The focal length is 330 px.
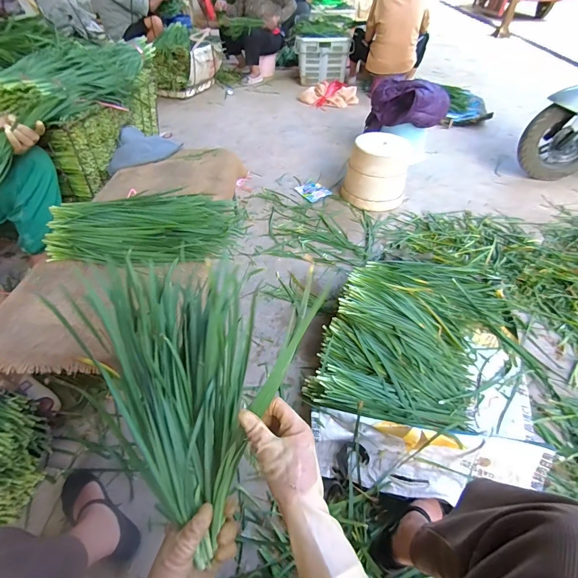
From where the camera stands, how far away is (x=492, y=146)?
75.84 inches

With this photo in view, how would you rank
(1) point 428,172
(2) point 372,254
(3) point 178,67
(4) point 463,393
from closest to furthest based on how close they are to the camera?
1. (4) point 463,393
2. (2) point 372,254
3. (1) point 428,172
4. (3) point 178,67

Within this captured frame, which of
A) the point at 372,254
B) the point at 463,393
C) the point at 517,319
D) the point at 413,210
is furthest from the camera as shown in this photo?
the point at 413,210

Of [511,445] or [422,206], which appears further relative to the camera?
[422,206]

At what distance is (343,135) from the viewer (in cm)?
214.8

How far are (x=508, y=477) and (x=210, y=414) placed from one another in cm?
71.9

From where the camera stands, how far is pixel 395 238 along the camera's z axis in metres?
1.367

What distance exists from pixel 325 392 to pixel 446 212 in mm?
1105

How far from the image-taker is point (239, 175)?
118.2 cm

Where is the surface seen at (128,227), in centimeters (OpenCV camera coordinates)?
(-36.8, -14.2, 75.2)

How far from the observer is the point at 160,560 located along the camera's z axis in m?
0.336

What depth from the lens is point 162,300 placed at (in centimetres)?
47.4

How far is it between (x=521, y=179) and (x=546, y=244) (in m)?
0.549

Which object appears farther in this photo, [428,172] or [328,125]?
[328,125]

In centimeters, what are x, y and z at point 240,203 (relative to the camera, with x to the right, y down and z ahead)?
(-22.9, -40.1, 154.4)

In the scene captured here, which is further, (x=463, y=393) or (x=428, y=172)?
(x=428, y=172)

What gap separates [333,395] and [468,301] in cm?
58.8

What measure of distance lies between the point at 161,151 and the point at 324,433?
102.0 centimetres

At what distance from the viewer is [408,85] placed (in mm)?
1579

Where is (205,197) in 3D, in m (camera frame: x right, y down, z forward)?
(-0.228, -0.249, 0.893)

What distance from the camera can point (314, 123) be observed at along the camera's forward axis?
2.302 metres

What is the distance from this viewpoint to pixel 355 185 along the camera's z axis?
1.496 metres

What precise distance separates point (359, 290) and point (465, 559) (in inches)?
25.03
